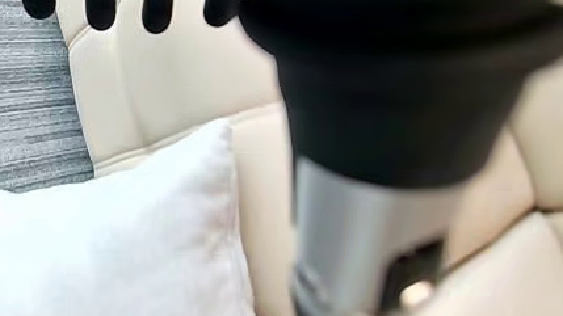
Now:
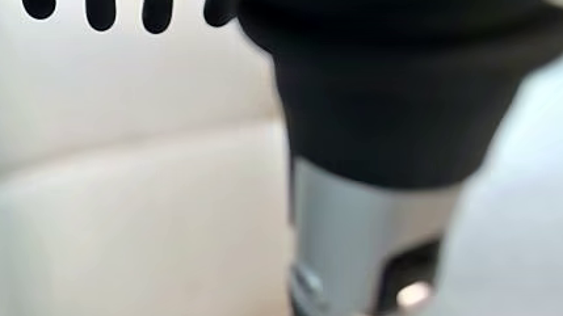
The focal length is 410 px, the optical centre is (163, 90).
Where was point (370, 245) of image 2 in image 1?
on the gripper
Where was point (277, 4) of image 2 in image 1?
on the gripper
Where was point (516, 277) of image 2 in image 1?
out of view
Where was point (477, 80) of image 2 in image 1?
on the gripper
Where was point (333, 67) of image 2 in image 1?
on the gripper
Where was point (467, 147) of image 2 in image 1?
on the gripper
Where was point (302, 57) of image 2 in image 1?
on the gripper
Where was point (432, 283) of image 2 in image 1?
on the gripper
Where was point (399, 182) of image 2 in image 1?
on the gripper
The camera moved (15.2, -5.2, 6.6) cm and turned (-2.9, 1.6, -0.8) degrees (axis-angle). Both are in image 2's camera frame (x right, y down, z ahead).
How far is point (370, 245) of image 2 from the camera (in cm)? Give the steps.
Same point in image 1: it moves with the camera, so can't triangulate
Estimated depth: about 6.7 cm
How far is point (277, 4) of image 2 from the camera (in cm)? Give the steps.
Same point in image 1: it moves with the camera, so can't triangulate
Estimated depth: about 6.3 cm
